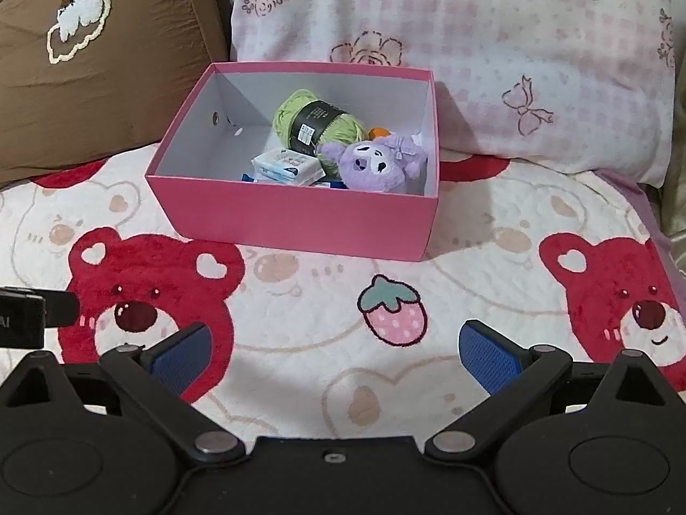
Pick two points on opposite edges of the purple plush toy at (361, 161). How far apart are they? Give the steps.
Real size ~ 10.5 cm
Edge pixels: (328, 159), (422, 165)
Size in the image = sqrt((422 - 328)**2 + (165 - 159)**2) = 94 px
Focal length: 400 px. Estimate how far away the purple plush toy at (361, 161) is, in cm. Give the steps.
Depth = focal length * real size / size in the image = 400 * 10.5 / 94 = 44.7 cm
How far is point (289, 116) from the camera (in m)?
0.469
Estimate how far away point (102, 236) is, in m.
0.463
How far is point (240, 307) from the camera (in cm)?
40.8
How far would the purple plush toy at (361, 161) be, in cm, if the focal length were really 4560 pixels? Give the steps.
Depth = focal length * real size / size in the image = 4560 * 10.5 / 94 = 509.4 cm
